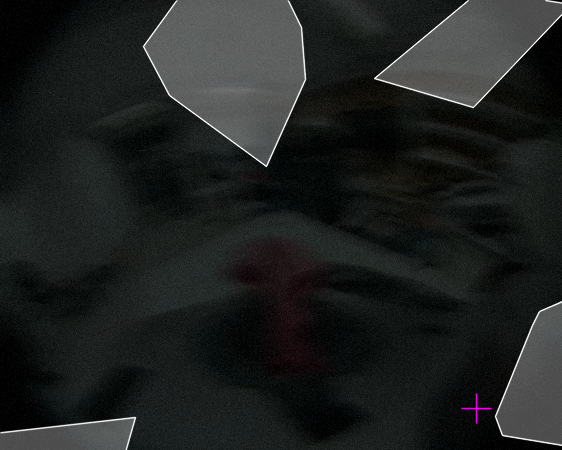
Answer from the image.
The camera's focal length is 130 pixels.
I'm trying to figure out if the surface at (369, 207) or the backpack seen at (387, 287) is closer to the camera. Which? the backpack seen at (387, 287)
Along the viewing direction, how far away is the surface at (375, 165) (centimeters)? about 195 cm
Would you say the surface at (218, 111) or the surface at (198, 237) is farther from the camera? the surface at (218, 111)
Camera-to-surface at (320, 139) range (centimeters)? about 65 cm
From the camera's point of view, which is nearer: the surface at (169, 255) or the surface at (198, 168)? the surface at (198, 168)
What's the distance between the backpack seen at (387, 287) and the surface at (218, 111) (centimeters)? about 484 cm
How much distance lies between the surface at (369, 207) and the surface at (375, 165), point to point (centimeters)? about 175 cm
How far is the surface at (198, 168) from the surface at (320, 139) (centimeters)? about 129 cm
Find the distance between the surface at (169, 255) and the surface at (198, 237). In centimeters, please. about 52 cm
